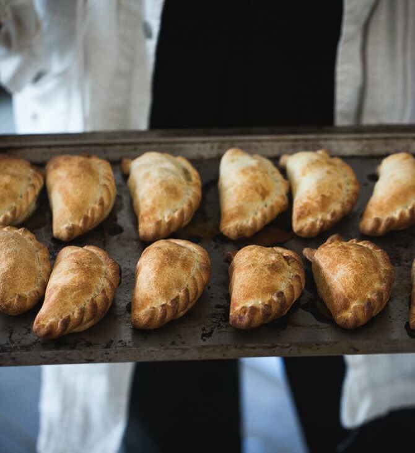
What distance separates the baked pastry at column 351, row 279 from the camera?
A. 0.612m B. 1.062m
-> B.
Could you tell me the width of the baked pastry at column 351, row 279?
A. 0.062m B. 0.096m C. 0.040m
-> B.
